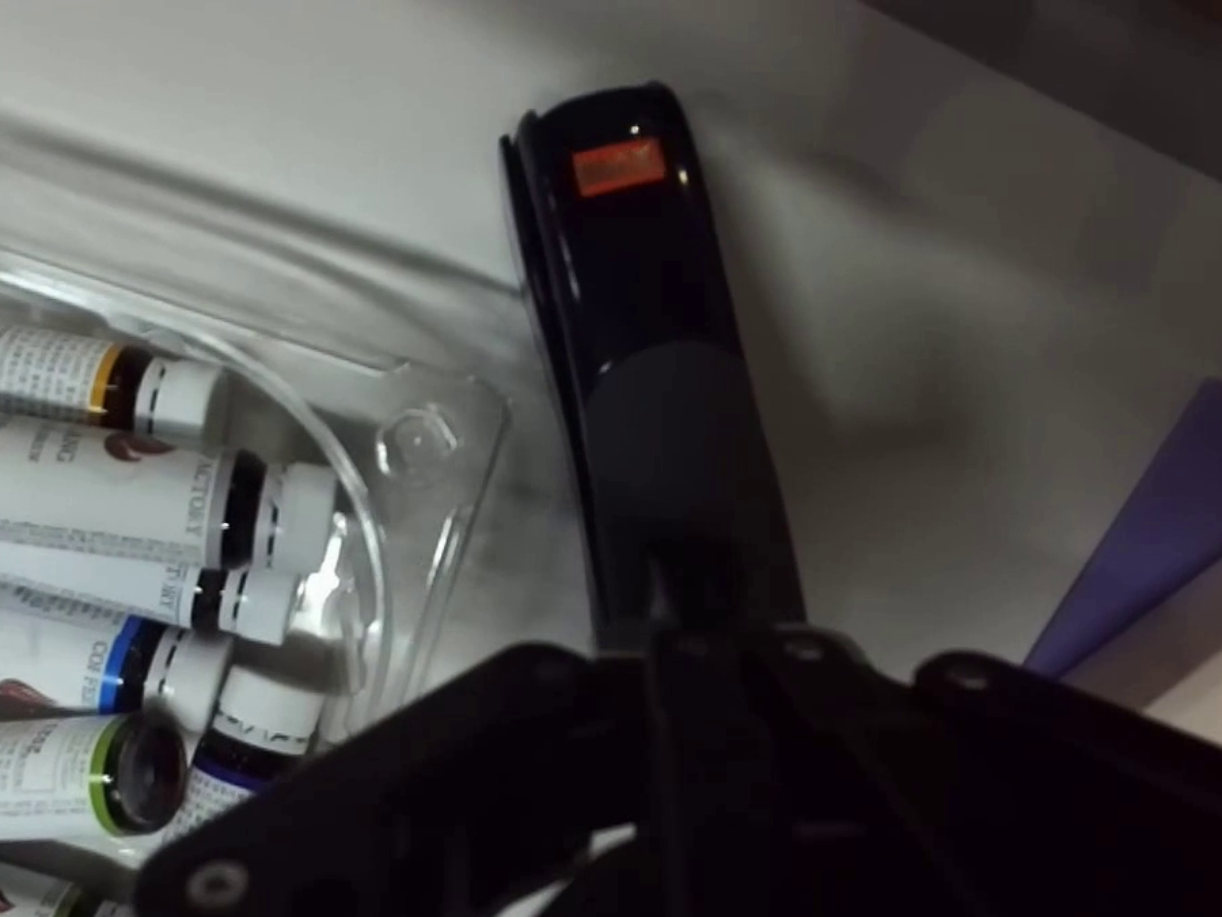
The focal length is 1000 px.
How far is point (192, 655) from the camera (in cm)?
21.0
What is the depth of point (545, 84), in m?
0.211
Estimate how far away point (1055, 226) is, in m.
0.221
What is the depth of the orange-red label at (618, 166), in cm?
16.7
